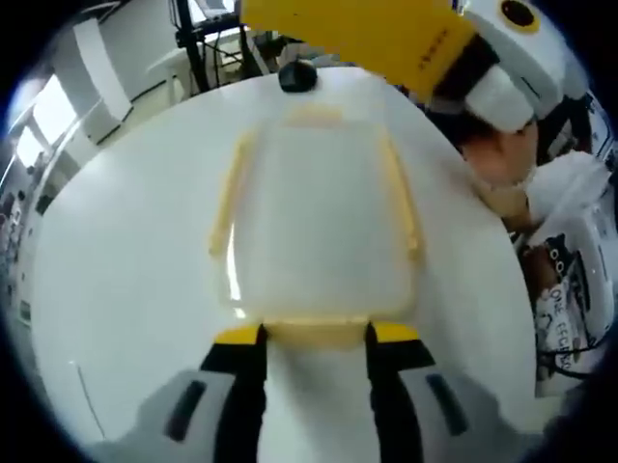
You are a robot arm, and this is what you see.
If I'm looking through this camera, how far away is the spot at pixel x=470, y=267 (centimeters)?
The camera is 13.7 centimeters from the spot at pixel x=470, y=267.
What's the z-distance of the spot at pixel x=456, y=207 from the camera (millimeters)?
It's roughly 163 millimeters from the lens.
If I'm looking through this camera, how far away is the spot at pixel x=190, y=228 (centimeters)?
Maybe 15.3 centimeters.
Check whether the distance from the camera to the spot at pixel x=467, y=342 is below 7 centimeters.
No
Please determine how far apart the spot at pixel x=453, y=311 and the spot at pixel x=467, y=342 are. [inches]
Around 1.3 inches.
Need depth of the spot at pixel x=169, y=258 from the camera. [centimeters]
Estimated at 14.1 centimeters.
